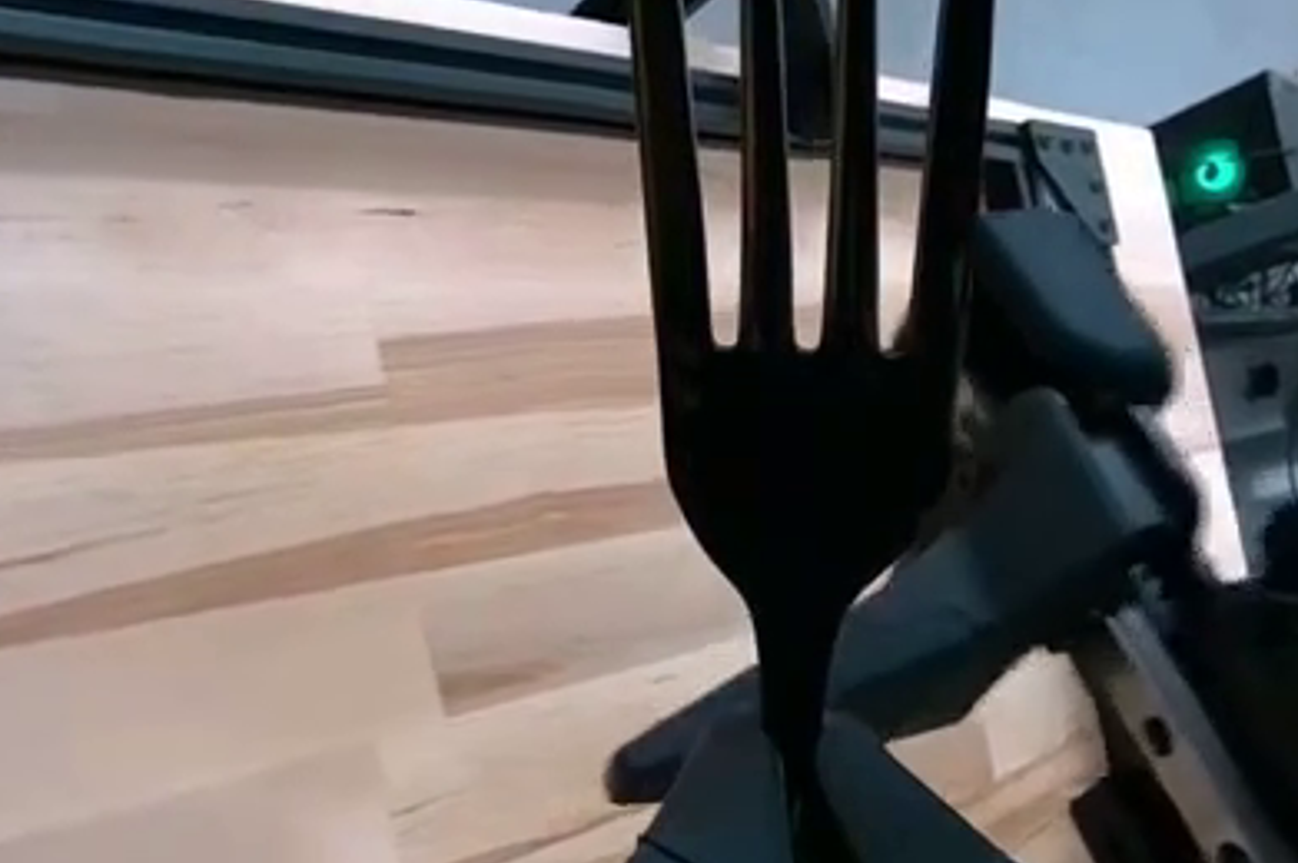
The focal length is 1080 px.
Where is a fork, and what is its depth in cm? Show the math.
Pixel: (808, 429)
Endpoints: (658, 386), (954, 386)
Size in the image = 954 - 658 = 296 px
Real size ≈ 2.5 cm
Depth = focal length * real size / size in the image = 1080 * 2.5 / 296 = 9.1 cm
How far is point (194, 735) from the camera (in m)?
0.273
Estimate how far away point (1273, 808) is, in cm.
15.1
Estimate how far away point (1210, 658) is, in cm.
15.6
